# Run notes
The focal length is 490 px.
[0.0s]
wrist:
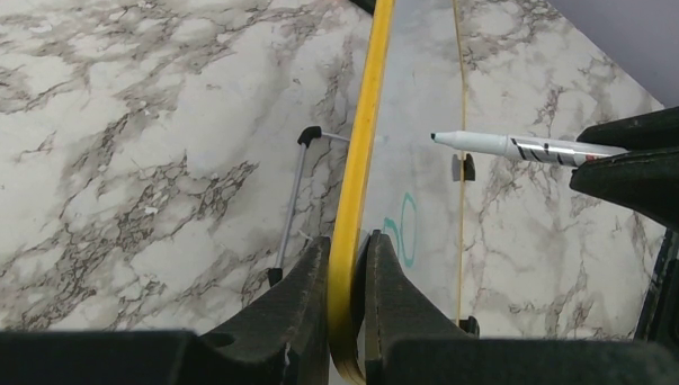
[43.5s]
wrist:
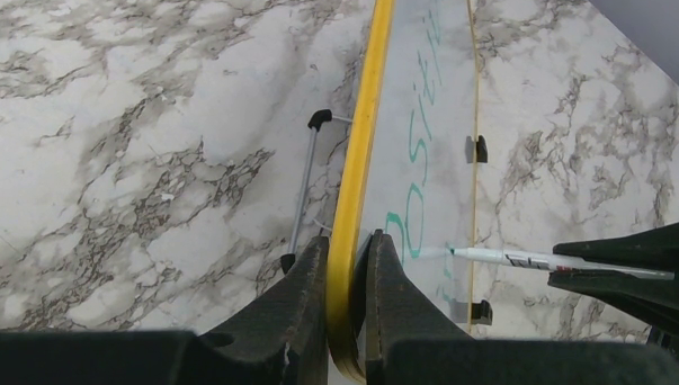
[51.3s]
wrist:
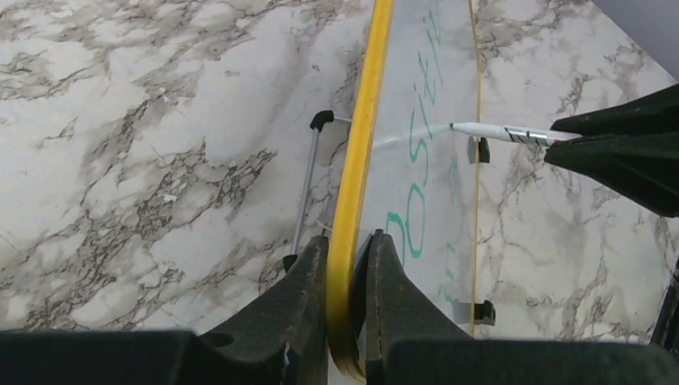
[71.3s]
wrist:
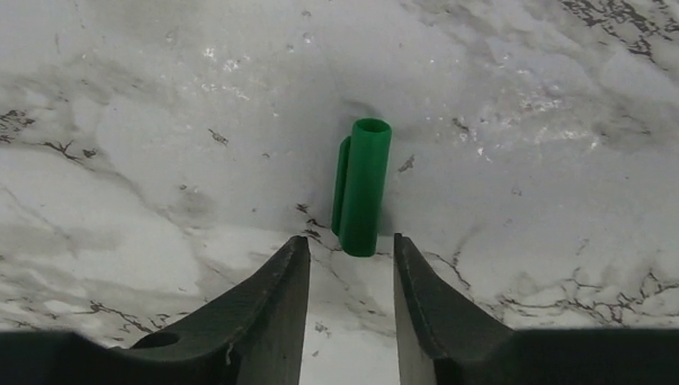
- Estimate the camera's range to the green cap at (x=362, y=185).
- 14 centimeters.
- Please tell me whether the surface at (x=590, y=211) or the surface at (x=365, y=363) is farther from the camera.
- The surface at (x=365, y=363).
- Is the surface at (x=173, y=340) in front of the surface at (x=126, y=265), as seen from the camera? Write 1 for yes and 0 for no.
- 1
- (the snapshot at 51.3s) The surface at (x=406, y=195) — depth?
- 19 centimeters.
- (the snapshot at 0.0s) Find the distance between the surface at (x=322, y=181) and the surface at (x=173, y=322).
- 16 centimeters.
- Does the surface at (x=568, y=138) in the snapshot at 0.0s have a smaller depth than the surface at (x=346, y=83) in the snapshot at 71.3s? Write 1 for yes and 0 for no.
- 0
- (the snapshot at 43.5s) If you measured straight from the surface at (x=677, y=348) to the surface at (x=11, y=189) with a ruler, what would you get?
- 59 centimeters.
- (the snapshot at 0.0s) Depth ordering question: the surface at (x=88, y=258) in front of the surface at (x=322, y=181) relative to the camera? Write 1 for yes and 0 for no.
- 1
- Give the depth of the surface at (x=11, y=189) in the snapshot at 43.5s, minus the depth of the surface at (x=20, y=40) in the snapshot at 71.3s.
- 20 centimeters.
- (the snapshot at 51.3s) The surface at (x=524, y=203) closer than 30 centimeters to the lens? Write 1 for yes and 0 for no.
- 0
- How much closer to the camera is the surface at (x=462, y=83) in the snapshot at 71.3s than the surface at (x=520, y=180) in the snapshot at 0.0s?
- 39 centimeters.
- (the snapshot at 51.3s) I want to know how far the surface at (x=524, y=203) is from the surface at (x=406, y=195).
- 33 centimeters.
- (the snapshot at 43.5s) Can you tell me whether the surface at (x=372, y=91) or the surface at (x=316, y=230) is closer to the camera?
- The surface at (x=372, y=91).
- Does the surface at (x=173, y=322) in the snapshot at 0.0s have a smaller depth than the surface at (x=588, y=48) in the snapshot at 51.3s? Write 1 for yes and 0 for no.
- 1
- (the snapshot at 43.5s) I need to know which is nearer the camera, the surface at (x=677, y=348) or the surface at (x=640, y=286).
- The surface at (x=640, y=286).
